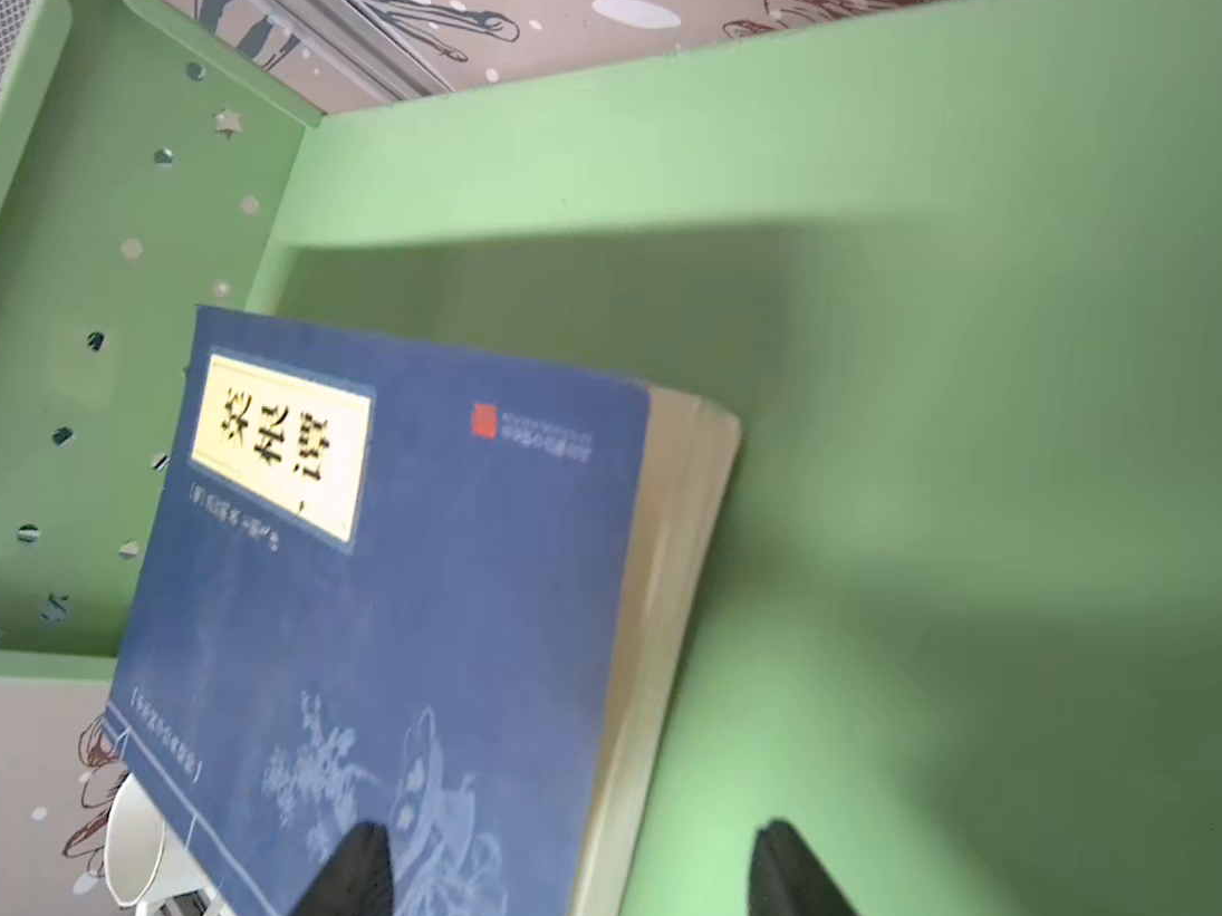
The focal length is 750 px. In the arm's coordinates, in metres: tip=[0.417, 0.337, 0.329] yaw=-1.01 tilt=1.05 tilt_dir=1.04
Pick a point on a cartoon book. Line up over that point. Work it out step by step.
Cartoon book: pixel (435, 520)
Going straight down, the gripper lands at: (704, 837)
Gap right in the picture ≈ -0.044 m
Gap up in the picture ≈ 0.054 m
Picture right, in the arm's axes = (cos(yaw), sin(yaw)) = (cos(-1.01), sin(-1.01)) = (0.532, -0.847)
Picture up, in the arm's axes = (-sin(yaw), cos(yaw)) = (0.847, 0.532)
Move = gap right × picture right + gap up × picture up = -0.044 × (0.532, -0.847) + 0.054 × (0.847, 0.532) = (0.022, 0.066) m
Goal = tip + move = (0.417, 0.337) + (0.022, 0.066) = (0.439, 0.403) m
Distance to move = √(0.022² + 0.066²) = 0.070 m
Lined up before moving (within 0.02 m)? 0.070 ≥ 0.02, so no
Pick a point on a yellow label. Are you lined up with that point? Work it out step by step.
Yellow label: pixel (279, 427)
Going straight down, the gripper lands at: (704, 837)
Gap right in the picture ≈ -0.101 m
Gap up in the picture ≈ 0.087 m
Picture right, in the arm's axes = (cos(yaw), sin(yaw)) = (cos(-1.01), sin(-1.01)) = (0.532, -0.847)
Picture up, in the arm's axes = (-sin(yaw), cos(yaw)) = (0.847, 0.532)
Move = gap right × picture right + gap up × picture up = -0.101 × (0.532, -0.847) + 0.087 × (0.847, 0.532) = (0.020, 0.132) m
Goal = tip + move = (0.417, 0.337) + (0.020, 0.132) = (0.437, 0.469) m
Distance to move = √(0.020² + 0.132²) = 0.134 m
Lined up (within 0.02 m)? 0.134 ≥ 0.02, so no
